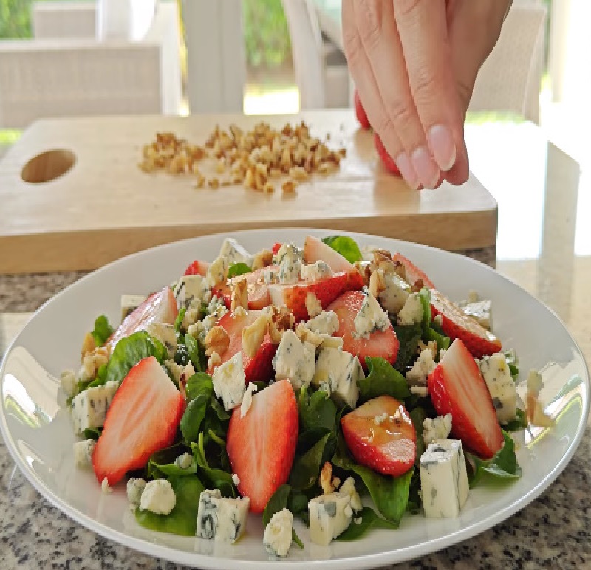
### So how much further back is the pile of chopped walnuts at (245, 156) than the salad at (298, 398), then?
37.4 cm

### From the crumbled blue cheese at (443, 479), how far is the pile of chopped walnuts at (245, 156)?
44.4 cm

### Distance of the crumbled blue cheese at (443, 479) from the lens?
52.0 cm

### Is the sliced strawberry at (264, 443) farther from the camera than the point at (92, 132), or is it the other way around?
the point at (92, 132)

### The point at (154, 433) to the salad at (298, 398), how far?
6.0 cm

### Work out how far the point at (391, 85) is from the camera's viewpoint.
65.0 cm

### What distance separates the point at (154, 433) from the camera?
55.0 cm

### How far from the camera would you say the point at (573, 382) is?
58.3 cm

